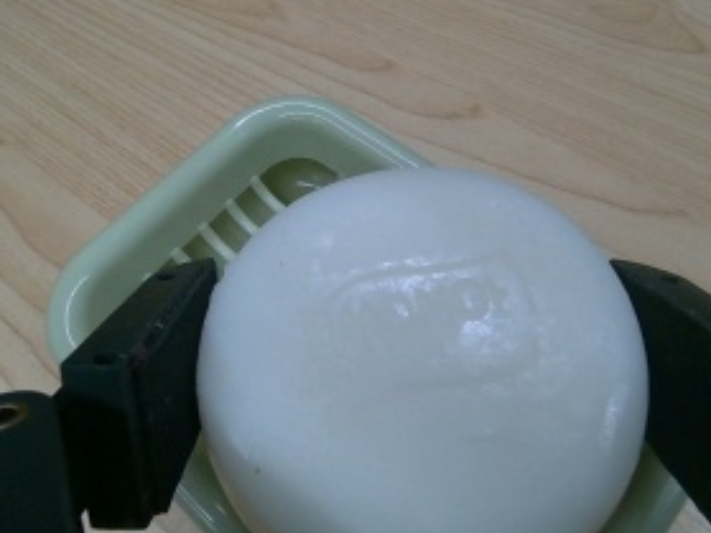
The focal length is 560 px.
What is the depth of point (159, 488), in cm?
7.1
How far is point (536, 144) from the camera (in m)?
0.164
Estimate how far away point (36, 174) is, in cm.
17.1
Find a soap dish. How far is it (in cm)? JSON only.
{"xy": [294, 144], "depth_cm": 13.6}
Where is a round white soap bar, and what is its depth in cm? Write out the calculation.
Position in the image: (421, 358)
Edges: (200, 374), (646, 374)
Size in the image = 646 − 200 = 446 px
True size ≈ 6.1 cm
Depth = focal length × true size / size in the image = 560 × 6.1 / 446 = 7.7 cm
